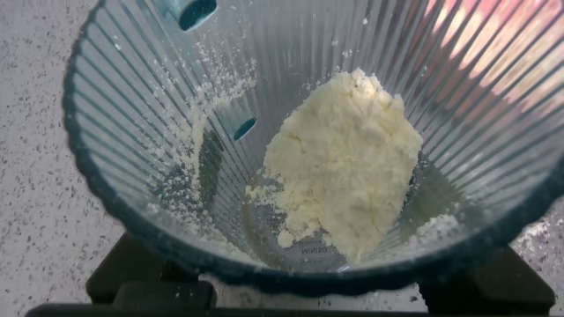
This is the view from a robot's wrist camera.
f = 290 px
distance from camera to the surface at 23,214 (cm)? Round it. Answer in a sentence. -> The estimated depth of the surface at 23,214 from the camera is 21 cm.
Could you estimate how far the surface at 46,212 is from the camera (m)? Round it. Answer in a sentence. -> The surface at 46,212 appears at a camera distance of 0.20 m.
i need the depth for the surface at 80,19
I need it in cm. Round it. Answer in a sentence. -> The surface at 80,19 lies at roughly 25 cm from the camera.
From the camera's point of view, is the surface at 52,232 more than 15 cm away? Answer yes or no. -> Yes.
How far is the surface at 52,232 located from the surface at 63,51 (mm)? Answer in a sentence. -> The actual distance between the surface at 52,232 and the surface at 63,51 is close to 154 mm.
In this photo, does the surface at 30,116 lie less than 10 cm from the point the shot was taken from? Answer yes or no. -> No.
